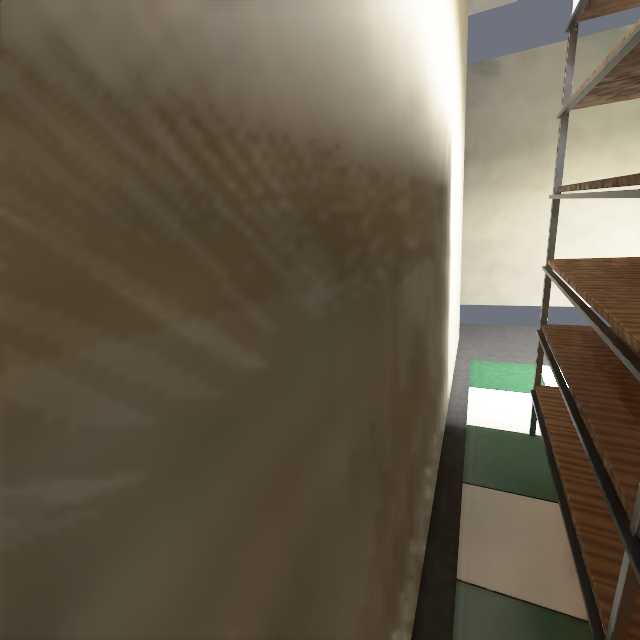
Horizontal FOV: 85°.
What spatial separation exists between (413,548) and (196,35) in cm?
154.0

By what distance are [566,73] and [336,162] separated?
6.736 ft

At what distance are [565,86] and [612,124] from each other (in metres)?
3.542

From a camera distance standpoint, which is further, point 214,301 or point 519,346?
point 519,346

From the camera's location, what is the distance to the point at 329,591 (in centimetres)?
50.2

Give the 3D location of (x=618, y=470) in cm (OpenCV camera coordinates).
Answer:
(85.1, 42.9, 98.6)

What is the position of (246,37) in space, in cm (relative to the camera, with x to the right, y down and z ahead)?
(-6.0, -22.9, 28.0)

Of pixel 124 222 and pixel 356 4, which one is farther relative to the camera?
pixel 356 4

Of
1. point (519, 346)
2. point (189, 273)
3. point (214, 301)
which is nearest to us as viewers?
point (189, 273)

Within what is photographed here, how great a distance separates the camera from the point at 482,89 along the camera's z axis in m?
4.595

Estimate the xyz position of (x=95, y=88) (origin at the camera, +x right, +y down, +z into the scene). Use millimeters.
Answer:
(-113, -116, 173)

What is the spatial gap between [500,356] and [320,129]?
3757 mm

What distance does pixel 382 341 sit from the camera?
732 mm

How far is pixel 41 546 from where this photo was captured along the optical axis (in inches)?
6.28

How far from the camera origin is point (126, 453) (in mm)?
197

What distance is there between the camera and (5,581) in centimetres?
14.7

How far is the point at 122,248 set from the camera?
0.190 m

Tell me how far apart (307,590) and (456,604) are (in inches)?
55.68

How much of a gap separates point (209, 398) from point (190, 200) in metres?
0.141

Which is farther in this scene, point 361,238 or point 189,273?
point 361,238

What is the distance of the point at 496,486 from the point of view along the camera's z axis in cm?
198.1

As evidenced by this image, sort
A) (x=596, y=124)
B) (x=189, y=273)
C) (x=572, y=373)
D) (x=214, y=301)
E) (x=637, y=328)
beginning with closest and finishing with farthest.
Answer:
(x=189, y=273) < (x=214, y=301) < (x=637, y=328) < (x=572, y=373) < (x=596, y=124)

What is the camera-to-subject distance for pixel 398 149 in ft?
2.622
